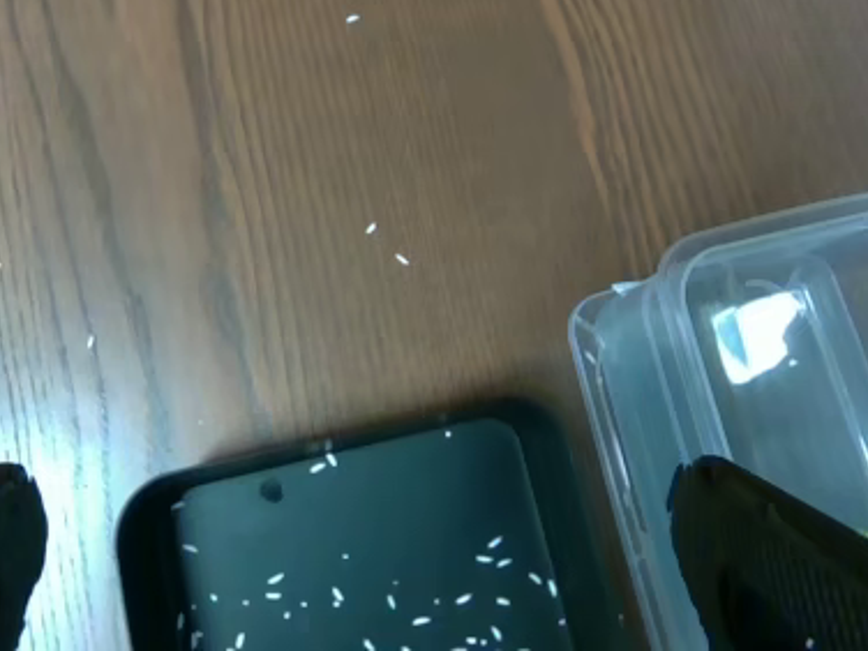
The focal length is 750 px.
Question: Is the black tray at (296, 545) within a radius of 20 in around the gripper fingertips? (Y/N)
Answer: Y

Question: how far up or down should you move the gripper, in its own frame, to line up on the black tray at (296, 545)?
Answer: down 7.6 in

